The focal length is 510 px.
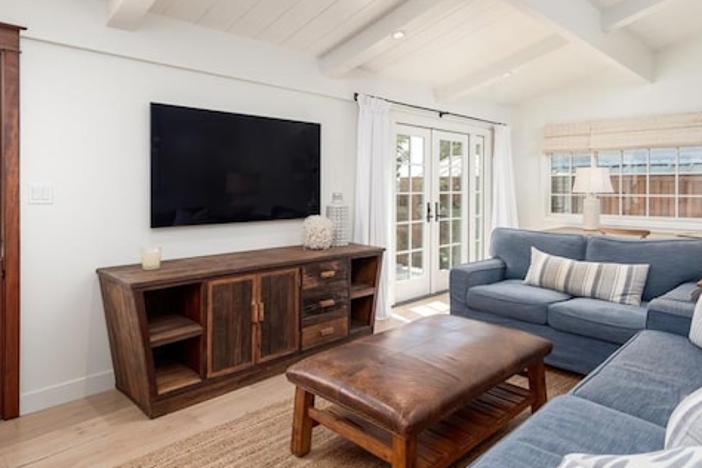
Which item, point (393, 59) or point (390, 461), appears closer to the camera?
point (390, 461)

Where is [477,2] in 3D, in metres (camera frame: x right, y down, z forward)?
(0.92, -1.67, 3.73)

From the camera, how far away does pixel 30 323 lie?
2.76 metres

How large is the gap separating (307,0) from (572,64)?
3.34 meters

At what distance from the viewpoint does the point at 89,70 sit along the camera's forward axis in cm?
292

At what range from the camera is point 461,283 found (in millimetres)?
3782

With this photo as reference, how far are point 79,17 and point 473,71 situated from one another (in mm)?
3420

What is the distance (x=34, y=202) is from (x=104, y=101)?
27.0 inches

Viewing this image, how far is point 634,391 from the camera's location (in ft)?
5.98

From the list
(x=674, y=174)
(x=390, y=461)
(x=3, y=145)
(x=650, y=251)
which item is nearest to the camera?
(x=390, y=461)

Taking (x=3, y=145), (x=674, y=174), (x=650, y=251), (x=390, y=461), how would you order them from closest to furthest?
(x=390, y=461)
(x=3, y=145)
(x=650, y=251)
(x=674, y=174)

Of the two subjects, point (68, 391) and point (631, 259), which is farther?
point (631, 259)

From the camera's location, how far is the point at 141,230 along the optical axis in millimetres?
3185

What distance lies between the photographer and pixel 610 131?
5.67m

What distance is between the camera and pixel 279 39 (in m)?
3.69

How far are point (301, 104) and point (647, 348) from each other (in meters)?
2.93

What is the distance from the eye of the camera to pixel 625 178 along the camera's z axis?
5.79m

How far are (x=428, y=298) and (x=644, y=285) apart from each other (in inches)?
98.6

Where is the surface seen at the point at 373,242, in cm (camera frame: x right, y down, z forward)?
(21, 8, 451)

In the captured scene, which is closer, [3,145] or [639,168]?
[3,145]

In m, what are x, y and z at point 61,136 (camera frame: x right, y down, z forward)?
(-1.56, -0.52, 2.83)

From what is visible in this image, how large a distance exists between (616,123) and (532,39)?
71.7 inches

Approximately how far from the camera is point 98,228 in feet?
9.84
